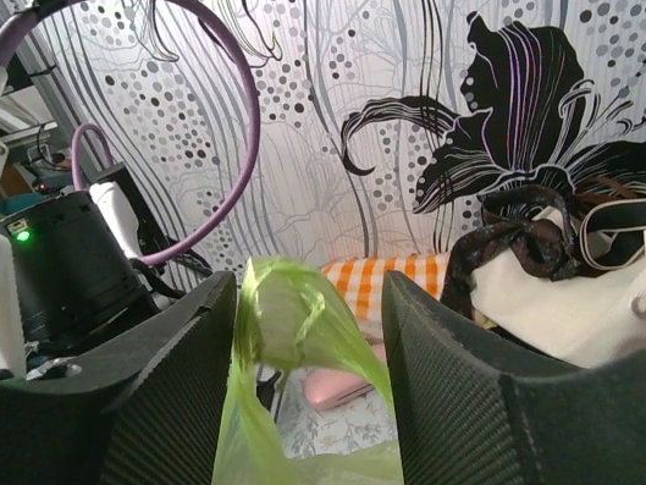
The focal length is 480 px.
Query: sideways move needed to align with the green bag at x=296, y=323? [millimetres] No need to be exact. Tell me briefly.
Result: From here, 4 mm to the left.
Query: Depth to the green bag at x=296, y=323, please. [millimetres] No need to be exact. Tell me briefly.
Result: I'd say 157 mm.
